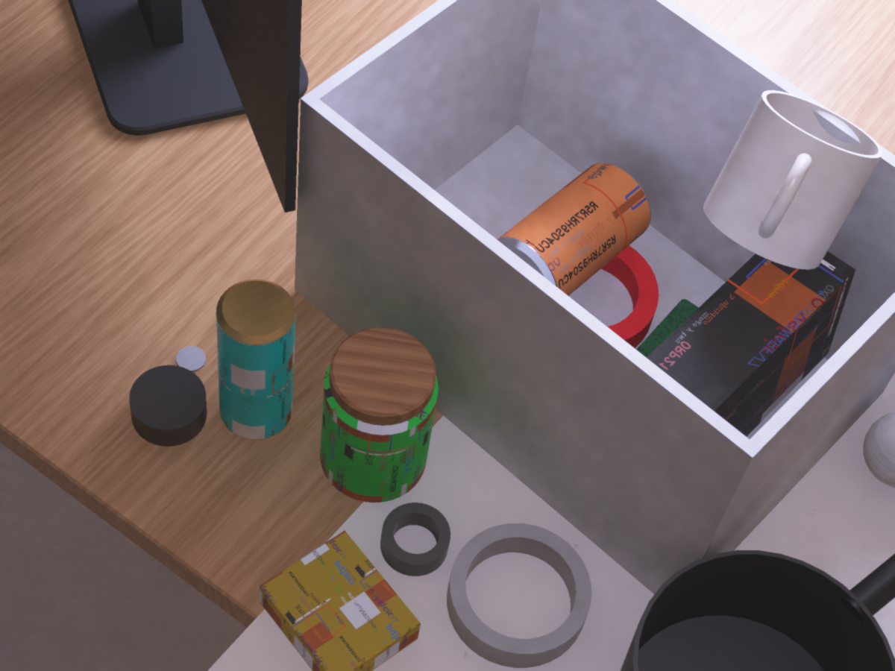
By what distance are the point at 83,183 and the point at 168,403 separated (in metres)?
0.232

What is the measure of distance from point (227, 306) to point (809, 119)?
16.45 inches

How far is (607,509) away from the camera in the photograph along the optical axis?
1.152m

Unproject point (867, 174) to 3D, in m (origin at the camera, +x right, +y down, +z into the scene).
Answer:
(0.274, -0.106, 1.096)

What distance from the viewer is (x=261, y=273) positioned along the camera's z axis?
4.262 ft

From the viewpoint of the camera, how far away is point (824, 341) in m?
1.215

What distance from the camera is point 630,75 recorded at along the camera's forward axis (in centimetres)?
126.3

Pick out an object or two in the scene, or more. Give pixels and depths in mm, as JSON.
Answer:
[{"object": "coin", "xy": [191, 358], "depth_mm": 1248}, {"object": "box", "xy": [338, 609], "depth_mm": 1119}]

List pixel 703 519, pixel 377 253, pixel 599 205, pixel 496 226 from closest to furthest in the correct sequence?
pixel 703 519, pixel 377 253, pixel 599 205, pixel 496 226

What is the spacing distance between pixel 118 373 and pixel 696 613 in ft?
1.488

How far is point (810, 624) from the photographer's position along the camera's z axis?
1137 millimetres

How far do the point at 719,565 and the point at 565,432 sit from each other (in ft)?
0.439

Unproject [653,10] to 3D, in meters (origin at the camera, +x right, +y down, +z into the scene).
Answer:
(0.148, -0.233, 1.202)

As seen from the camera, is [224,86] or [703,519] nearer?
[703,519]

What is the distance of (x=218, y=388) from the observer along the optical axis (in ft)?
4.061

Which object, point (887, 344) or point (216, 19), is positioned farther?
point (216, 19)

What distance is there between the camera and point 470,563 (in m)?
1.151

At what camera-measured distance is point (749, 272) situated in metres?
1.161
